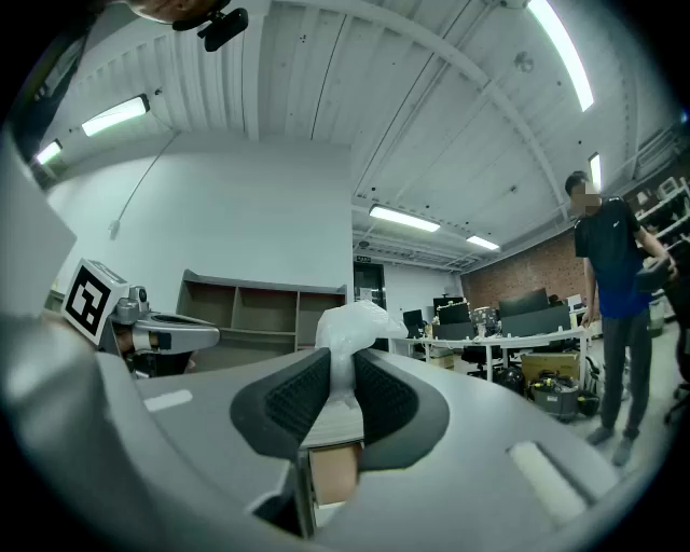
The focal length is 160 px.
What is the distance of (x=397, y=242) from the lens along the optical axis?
328.0 centimetres

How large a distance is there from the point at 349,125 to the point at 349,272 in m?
1.456

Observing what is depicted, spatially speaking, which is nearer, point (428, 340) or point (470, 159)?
point (470, 159)

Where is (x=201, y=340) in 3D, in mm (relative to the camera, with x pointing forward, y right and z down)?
(146, -170, 81)

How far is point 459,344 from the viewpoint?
1897 millimetres

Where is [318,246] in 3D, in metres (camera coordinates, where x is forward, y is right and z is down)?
(1.058, -0.179, -0.167)

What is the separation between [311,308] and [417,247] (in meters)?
3.182

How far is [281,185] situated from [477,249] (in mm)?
4658

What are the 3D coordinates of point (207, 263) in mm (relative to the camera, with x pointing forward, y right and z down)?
(804, -826, -48)

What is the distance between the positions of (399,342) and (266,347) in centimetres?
343.8

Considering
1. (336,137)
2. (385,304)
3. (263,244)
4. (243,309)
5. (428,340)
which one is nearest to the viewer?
(243,309)

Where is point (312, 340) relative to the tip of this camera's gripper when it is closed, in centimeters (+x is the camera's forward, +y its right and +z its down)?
(75.0, -18.0, 32.8)

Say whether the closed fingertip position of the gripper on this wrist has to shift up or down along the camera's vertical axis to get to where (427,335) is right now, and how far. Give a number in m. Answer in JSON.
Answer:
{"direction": "down", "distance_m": 1.101}

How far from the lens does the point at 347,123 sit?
126.4cm

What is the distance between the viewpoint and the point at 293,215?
3.527ft

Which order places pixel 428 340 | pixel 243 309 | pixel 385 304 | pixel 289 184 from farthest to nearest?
pixel 385 304, pixel 428 340, pixel 289 184, pixel 243 309

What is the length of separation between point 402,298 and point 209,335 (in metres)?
4.211

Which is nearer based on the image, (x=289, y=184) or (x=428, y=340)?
(x=289, y=184)

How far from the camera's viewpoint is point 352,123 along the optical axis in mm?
1264

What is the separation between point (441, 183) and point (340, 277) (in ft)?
6.766

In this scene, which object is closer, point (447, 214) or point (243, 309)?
point (243, 309)

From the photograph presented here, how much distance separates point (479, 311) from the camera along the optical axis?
1871mm

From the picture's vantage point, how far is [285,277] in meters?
0.928

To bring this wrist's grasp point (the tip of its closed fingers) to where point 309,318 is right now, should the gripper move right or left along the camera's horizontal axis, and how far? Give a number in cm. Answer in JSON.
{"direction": "left", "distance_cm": 19.5}

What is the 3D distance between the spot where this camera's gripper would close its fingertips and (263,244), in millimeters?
1008

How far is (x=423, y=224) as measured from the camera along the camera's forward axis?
2163 millimetres

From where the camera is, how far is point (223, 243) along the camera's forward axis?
0.871 m
